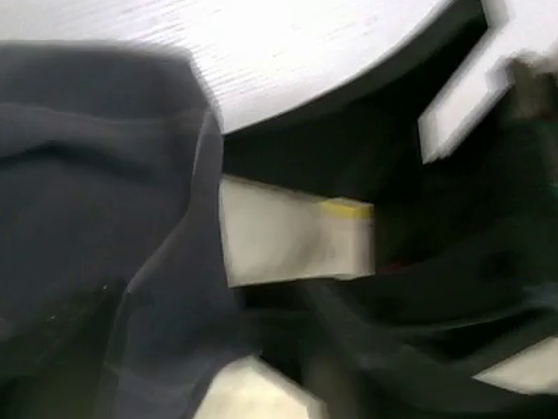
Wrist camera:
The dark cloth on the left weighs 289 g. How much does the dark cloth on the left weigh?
The dark cloth on the left weighs 289 g.

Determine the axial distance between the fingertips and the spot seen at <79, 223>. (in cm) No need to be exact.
The spot seen at <79, 223>: 9 cm.

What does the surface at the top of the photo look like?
It is a pale, whitish surface with faint fine lines.

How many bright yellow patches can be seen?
Just one

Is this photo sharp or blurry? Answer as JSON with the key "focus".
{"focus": "blurry"}

